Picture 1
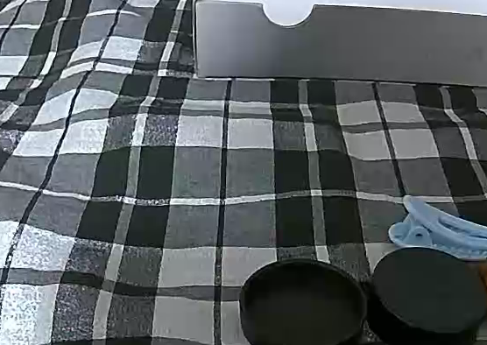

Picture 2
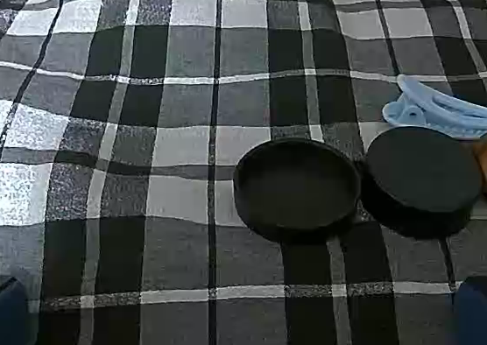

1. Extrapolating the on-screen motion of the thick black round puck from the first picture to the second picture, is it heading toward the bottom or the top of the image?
the top
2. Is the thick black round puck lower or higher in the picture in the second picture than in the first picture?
higher
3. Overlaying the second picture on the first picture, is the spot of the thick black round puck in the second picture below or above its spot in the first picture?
above
